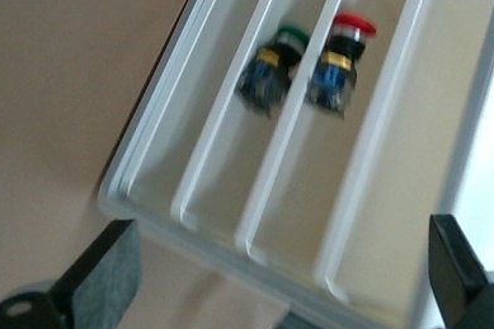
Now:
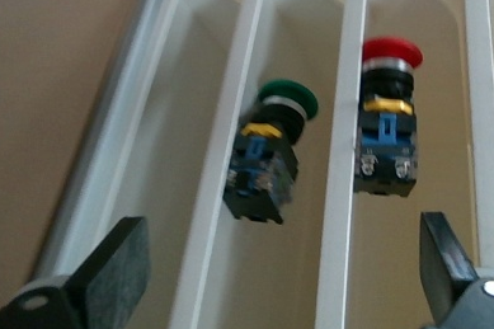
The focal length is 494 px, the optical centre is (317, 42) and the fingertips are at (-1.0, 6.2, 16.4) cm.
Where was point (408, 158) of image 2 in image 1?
[338, 97]
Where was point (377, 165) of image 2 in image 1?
[319, 97]
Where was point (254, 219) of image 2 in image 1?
[255, 111]
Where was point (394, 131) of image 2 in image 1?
[335, 78]
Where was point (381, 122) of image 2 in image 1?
[328, 71]
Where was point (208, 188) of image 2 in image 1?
[226, 85]
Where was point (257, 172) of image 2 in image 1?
[257, 85]
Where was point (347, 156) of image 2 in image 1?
[302, 88]
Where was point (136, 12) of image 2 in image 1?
out of view
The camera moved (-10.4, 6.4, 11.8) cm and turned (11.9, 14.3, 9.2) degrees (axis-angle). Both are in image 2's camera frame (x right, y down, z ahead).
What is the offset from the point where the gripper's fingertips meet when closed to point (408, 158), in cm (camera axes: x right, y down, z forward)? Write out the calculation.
Match in image 1: (338, 97)
Lens distortion: small
Corrected for the turn = (338, 97) rotated by (-11.9, -14.3, -9.2) degrees = (229, 213)
Parallax in x = 229 - 408 = -179 px
Pixels from centre = 229 - 317 = -88 px
Depth = (focal length · move right - pixels from centre · move ahead) / parallax = (494 · (-10.4) - (-88) · 11.8) / (-179) = (-5137.6 - (-1038.4)) / (-179) = -4099.2 / (-179) = 22.9 cm
Right of the camera = (x - centre x) · depth / focal length = (408 - 317) · 22.9 / 494 = 4.2 cm
Down from the camera = (y - centre y) · depth / focal length = (158 - 42) · 22.9 / 494 = 5.4 cm
Offset = (right, down, depth) - fingertips = (4.2, 5.4, 22.9) - (-1.0, 6.2, 16.4) = (5.2, -0.8, 6.5) cm
Between the fingers? no
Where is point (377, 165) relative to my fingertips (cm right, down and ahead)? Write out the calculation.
Match in image 1: (319, 97)
Lens distortion: small
Corrected for the turn = (319, 97) rotated by (-11.9, -14.3, -9.2) degrees = (209, 218)
Parallax in x = 209 - 377 = -168 px
Pixels from centre = 209 - 317 = -108 px
Depth = (focal length · move right - pixels from centre · move ahead) / parallax = (494 · (-10.4) - (-108) · 11.8) / (-168) = (-5137.6 - (-1274.4)) / (-168) = -3863.2 / (-168) = 23.0 cm
Right of the camera = (x - centre x) · depth / focal length = (377 - 317) · 23.0 / 494 = 2.8 cm
Down from the camera = (y - centre y) · depth / focal length = (165 - 42) · 23.0 / 494 = 5.7 cm
Offset = (right, down, depth) - fingertips = (2.8, 5.7, 23.0) - (-1.0, 6.2, 16.4) = (3.8, -0.5, 6.6) cm
Between the fingers? no
